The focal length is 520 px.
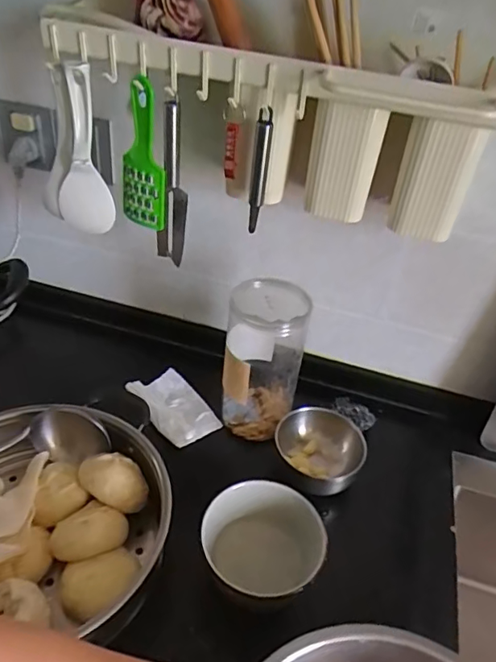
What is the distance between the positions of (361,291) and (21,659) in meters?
0.56

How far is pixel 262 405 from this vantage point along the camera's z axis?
2.402ft

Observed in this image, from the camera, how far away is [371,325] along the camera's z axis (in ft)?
2.40

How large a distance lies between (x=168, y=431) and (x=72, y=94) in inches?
16.71

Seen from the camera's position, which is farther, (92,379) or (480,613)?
(92,379)

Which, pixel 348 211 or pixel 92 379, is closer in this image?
pixel 348 211

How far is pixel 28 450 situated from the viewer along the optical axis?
63.8 cm

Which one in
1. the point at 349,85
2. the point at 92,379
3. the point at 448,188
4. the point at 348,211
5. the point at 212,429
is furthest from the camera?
the point at 92,379

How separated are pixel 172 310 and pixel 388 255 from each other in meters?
0.36

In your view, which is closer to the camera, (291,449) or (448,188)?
(448,188)

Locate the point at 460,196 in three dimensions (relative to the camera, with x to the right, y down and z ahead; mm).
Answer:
(224, -142, 547)

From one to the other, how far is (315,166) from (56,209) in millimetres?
344

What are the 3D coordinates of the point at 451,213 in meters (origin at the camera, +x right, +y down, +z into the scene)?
(0.219, -0.126, 0.558)

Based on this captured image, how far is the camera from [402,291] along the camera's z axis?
69.0 centimetres

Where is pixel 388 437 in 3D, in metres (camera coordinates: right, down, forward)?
(0.205, 0.156, 0.756)

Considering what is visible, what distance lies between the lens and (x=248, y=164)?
1.925 ft

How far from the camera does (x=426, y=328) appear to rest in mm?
714

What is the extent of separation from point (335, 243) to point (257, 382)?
23.5cm

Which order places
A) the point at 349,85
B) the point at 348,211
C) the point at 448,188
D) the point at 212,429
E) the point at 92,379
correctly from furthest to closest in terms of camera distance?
the point at 92,379 > the point at 212,429 > the point at 348,211 > the point at 448,188 > the point at 349,85

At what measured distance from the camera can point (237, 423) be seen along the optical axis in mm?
700

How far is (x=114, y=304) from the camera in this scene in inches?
34.10

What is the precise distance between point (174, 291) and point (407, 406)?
39.5cm

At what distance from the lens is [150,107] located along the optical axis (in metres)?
0.57
